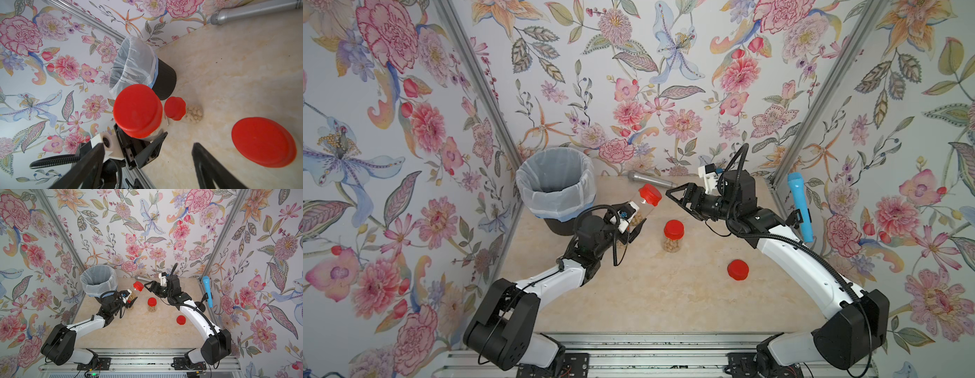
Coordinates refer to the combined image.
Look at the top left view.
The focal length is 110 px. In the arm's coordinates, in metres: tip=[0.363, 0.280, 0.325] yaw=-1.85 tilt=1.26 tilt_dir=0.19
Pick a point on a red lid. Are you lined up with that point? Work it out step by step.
Red lid: pixel (138, 112)
Going straight down, the gripper lands at: (256, 157)
Gap right in the picture ≈ -0.022 m
Gap up in the picture ≈ 0.040 m
Picture right, in the arm's axes = (cos(yaw), sin(yaw)) = (cos(-1.85), sin(-1.85)) = (-0.276, -0.961)
Picture up, in the arm's axes = (-sin(yaw), cos(yaw)) = (0.961, -0.276)
Move = gap right × picture right + gap up × picture up = -0.022 × (-0.276, -0.961) + 0.040 × (0.961, -0.276) = (0.045, 0.010) m
New position = tip + move = (0.363, 0.280) + (0.045, 0.010) = (0.408, 0.290) m
Length of the move = √(0.045² + 0.010²) = 0.046 m
Lined up (within 0.02 m)? 0.046 ≥ 0.02, so no
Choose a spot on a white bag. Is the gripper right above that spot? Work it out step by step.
White bag: pixel (139, 65)
Going straight down, the gripper lands at: (256, 157)
Gap right in the picture ≈ -0.153 m
Gap up in the picture ≈ 0.256 m
Picture right, in the arm's axes = (cos(yaw), sin(yaw)) = (cos(-1.85), sin(-1.85)) = (-0.276, -0.961)
Picture up, in the arm's axes = (-sin(yaw), cos(yaw)) = (0.961, -0.276)
Move = gap right × picture right + gap up × picture up = -0.153 × (-0.276, -0.961) + 0.256 × (0.961, -0.276) = (0.288, 0.076) m
New position = tip + move = (0.363, 0.280) + (0.288, 0.076) = (0.651, 0.356) m
Length of the move = √(0.288² + 0.076²) = 0.298 m
Lined up (within 0.02 m)? 0.298 ≥ 0.02, so no
